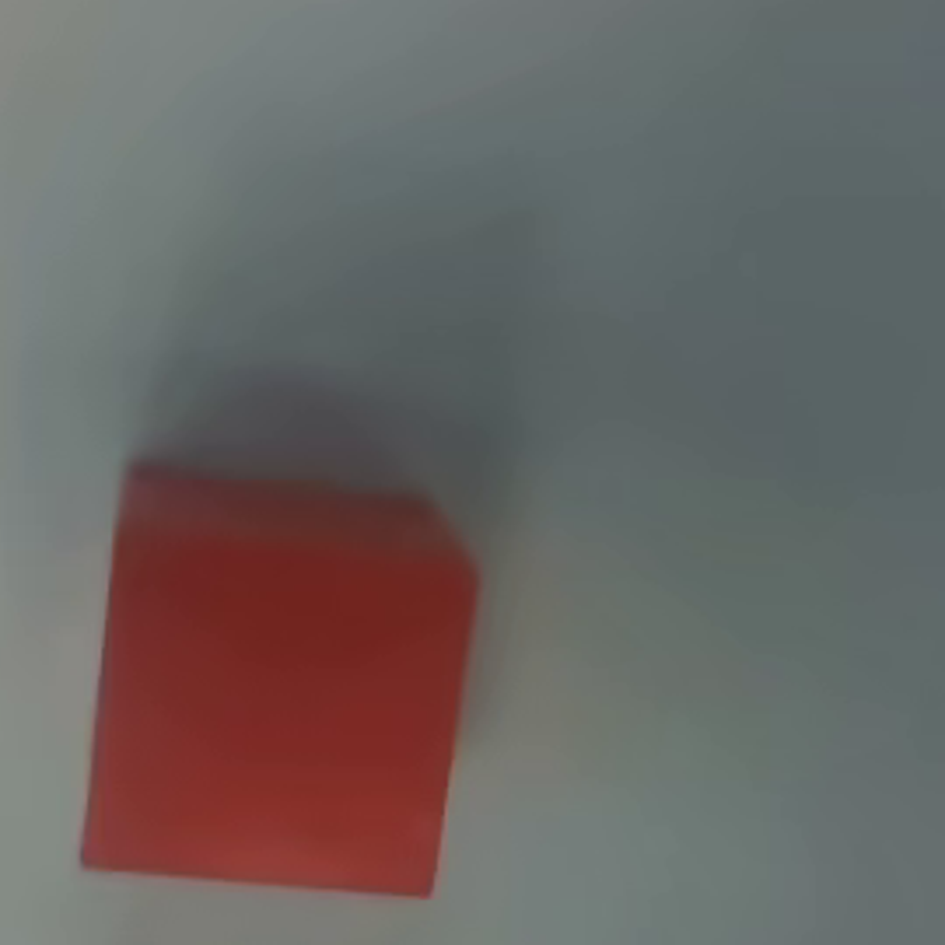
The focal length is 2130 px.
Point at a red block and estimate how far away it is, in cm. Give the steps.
Location: (278, 677)
Opposite edges: (104, 652), (463, 689)
Span in the image = sqrt((463 - 104)^2 + (689 - 652)^2) = 361 px
Real span: about 4.0 cm
Distance from the camera = focal length * real span / span in the image = 2130 * 4.0 / 361 = 23.6 cm
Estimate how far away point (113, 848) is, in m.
0.240
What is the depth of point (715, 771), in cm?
28.6
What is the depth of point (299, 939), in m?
0.286
